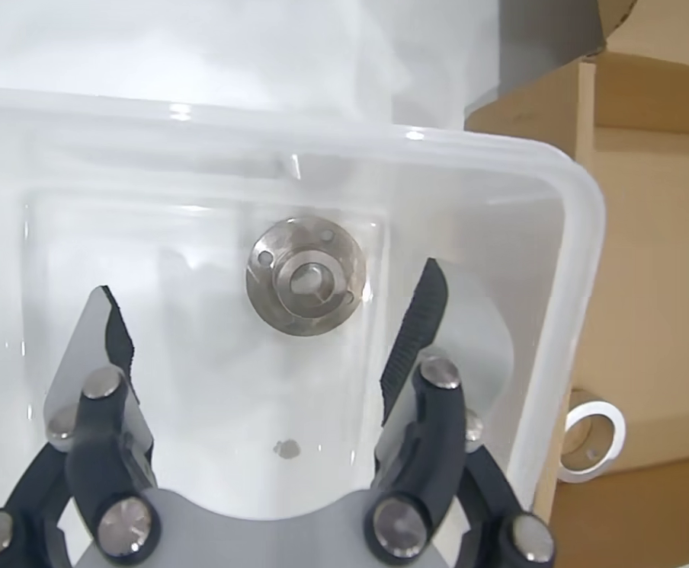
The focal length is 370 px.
### the depth at the round metal flange at x=306, y=286? A rough figure will do.
18 cm

### How far does the surface at x=214, y=355 lie from the point of view of this shot? A rough figure will do.
18 cm

### So how far away from us is the surface at x=264, y=284 in this picture? A rough figure will do.
18 cm

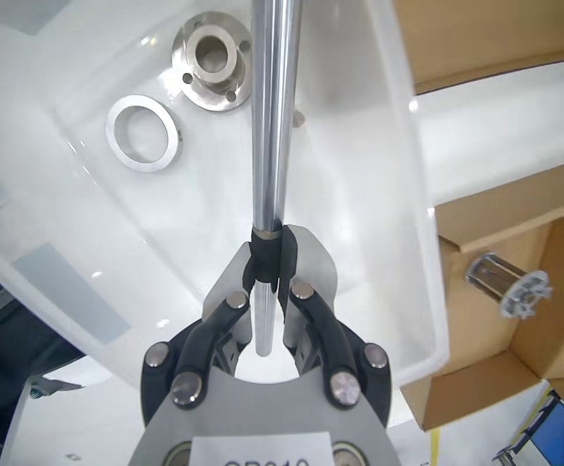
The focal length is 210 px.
### the depth at the surface at x=74, y=117? A rough figure will do.
15 cm

### How far does the surface at x=427, y=441 lie from the point of view of this shot? A rough figure will do.
167 cm

### So how far away from us is the polished steel rod at x=271, y=110 in this picture? A rough figure will do.
8 cm

